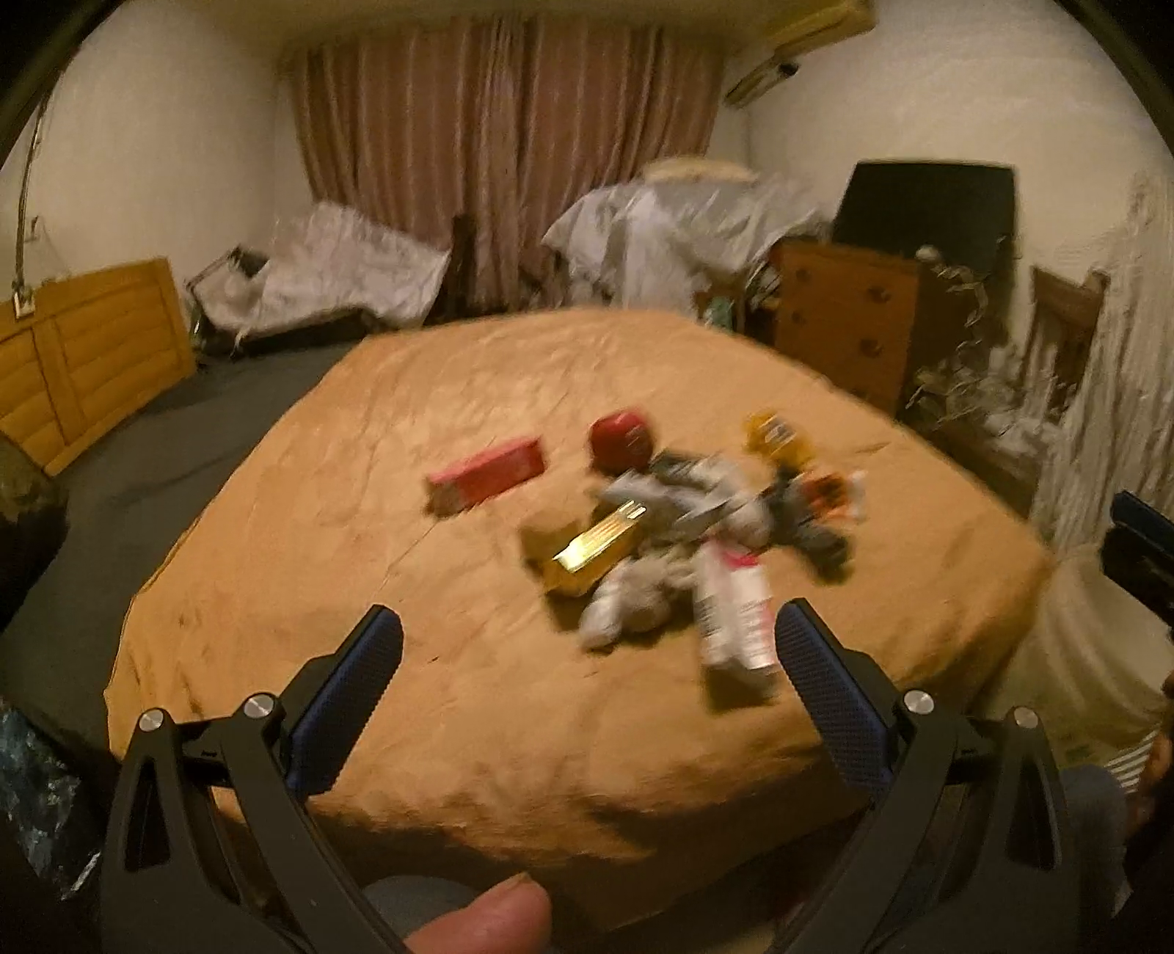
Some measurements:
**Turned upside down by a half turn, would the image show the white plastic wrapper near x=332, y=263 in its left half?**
no

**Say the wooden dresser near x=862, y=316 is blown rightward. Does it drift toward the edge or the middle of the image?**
the edge

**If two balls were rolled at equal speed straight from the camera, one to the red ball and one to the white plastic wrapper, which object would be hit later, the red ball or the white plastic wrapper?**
the white plastic wrapper

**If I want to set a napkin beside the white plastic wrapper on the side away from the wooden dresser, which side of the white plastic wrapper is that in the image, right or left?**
left

